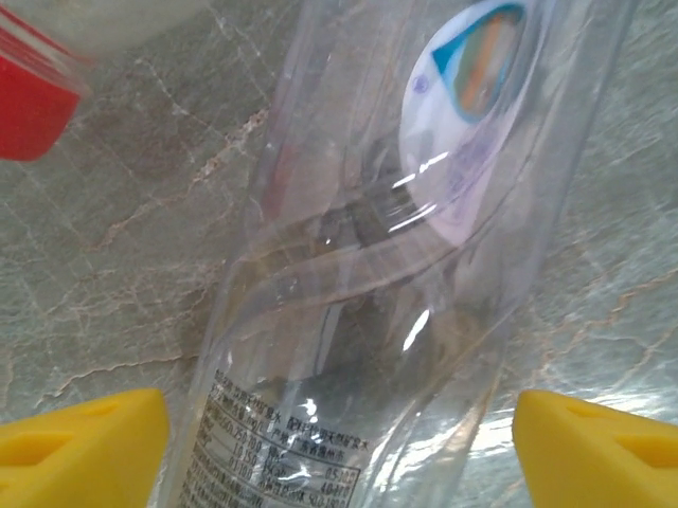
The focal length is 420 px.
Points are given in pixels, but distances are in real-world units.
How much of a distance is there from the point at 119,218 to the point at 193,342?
0.040m

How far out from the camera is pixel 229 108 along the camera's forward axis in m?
0.109

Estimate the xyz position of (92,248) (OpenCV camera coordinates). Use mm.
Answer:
(-67, -2, 114)

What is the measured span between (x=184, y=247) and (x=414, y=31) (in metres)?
0.083

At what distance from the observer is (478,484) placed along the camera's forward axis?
117 mm

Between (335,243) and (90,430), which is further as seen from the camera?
(335,243)

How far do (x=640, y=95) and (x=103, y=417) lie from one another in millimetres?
142

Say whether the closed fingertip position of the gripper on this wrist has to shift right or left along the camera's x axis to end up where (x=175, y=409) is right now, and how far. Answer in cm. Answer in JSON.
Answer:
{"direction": "left", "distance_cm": 4.6}

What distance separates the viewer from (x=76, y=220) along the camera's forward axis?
114mm

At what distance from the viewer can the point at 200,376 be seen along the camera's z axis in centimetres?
11.7

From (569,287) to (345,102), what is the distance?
0.077 metres

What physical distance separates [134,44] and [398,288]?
9.5cm

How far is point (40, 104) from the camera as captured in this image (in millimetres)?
73

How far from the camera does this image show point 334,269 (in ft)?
0.369

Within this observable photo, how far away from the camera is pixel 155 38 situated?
0.354 feet

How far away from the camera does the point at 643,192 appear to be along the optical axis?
10.7cm

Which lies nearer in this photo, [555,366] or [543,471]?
[543,471]

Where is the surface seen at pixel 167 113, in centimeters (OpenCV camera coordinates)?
(-4.4, -3.7, 11.0)

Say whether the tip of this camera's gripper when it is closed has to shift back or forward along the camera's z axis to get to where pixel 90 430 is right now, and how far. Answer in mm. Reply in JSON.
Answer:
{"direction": "back", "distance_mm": 23}

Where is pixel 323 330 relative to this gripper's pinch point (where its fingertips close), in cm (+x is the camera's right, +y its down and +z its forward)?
(-0.4, -1.4, 2.0)

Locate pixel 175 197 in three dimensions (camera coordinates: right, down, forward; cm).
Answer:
(-4.3, -1.6, 11.2)

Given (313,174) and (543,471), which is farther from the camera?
(313,174)

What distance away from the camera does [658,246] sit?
10.9cm

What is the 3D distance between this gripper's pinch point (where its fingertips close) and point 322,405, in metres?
0.018

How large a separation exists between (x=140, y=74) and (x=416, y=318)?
9.8 cm
